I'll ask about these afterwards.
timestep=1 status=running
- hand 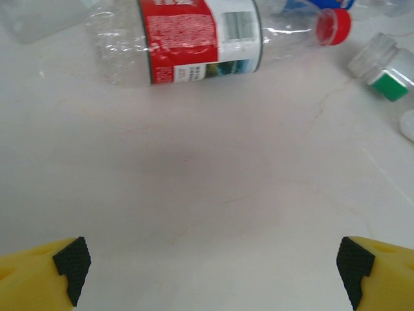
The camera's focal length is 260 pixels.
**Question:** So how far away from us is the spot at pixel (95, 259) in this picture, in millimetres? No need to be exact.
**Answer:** Around 170 mm

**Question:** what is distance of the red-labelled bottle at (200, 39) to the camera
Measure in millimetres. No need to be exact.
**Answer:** Around 184 mm

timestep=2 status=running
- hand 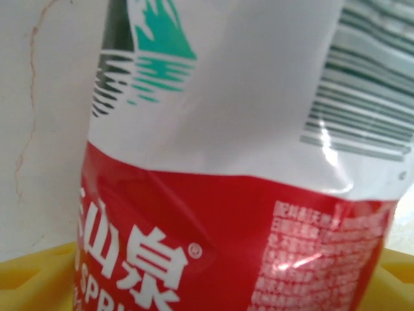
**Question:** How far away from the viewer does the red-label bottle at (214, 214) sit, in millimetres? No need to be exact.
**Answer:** Around 51 mm

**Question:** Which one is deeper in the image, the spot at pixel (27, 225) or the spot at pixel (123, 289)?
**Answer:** The spot at pixel (27, 225)

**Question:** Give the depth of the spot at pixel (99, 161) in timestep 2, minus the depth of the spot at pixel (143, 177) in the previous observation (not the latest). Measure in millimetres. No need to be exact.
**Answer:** -136 mm

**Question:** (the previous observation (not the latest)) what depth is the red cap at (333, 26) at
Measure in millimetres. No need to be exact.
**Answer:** Around 228 mm

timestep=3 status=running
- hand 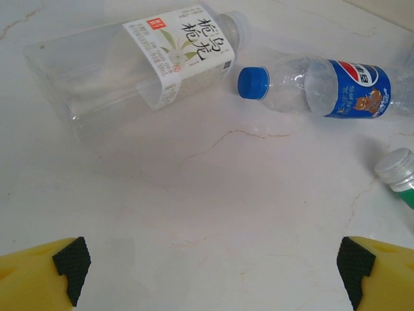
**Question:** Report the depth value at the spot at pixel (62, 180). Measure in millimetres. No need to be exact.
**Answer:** Around 188 mm

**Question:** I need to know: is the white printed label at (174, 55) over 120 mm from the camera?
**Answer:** Yep

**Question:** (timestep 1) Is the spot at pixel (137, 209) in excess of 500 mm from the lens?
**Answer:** Nope

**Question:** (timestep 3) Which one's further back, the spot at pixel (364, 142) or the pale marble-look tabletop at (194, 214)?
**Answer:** The spot at pixel (364, 142)

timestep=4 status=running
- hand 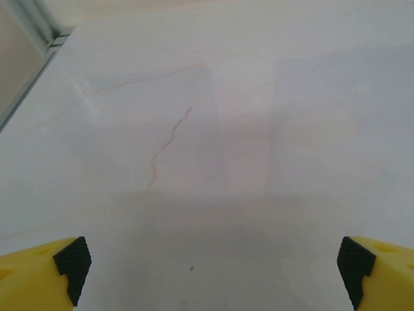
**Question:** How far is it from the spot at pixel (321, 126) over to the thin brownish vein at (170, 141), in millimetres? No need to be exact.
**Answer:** Around 126 mm

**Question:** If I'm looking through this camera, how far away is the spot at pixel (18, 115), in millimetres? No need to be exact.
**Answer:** Around 277 mm

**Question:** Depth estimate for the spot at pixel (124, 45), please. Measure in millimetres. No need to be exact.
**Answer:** Around 338 mm

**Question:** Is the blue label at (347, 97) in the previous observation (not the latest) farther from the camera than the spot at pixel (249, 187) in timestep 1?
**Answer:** Yep

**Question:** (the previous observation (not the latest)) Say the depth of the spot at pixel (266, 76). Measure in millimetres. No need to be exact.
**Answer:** Around 235 mm

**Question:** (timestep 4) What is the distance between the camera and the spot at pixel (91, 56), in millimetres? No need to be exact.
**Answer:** Around 332 mm

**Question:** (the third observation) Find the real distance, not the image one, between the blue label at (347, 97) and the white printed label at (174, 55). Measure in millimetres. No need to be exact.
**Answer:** Around 180 mm

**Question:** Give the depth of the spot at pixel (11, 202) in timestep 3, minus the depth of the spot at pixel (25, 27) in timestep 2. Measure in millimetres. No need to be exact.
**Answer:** 84 mm

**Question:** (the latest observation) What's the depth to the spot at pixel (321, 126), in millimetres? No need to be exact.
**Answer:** Around 207 mm

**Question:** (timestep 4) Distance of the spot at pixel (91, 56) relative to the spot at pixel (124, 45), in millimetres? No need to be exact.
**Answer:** Around 46 mm

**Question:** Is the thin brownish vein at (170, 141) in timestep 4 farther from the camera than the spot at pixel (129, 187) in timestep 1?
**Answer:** Yep

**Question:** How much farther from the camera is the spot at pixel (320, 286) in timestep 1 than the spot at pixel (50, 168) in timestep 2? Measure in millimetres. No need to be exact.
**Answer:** 93 mm

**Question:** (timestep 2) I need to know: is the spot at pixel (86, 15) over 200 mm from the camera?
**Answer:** Nope

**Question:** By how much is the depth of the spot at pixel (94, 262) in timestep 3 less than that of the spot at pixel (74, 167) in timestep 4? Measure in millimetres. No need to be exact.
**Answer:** 43 mm

